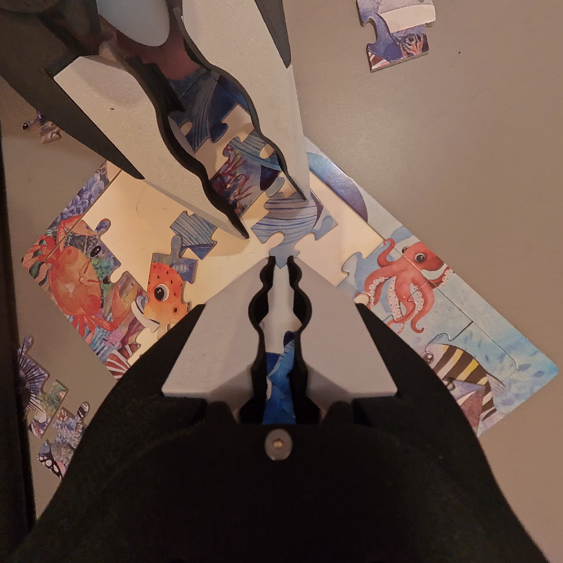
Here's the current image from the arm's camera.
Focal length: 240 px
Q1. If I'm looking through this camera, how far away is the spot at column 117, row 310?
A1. Approximately 17.6 centimetres.

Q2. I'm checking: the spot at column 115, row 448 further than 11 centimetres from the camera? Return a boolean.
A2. False

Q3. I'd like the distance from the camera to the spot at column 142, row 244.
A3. About 17.3 centimetres.

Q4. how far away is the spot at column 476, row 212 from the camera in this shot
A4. Roughly 13.8 centimetres from the viewpoint.

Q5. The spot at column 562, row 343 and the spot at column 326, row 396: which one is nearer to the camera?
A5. the spot at column 326, row 396

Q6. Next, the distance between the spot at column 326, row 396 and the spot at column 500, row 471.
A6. roughly 15.0 centimetres

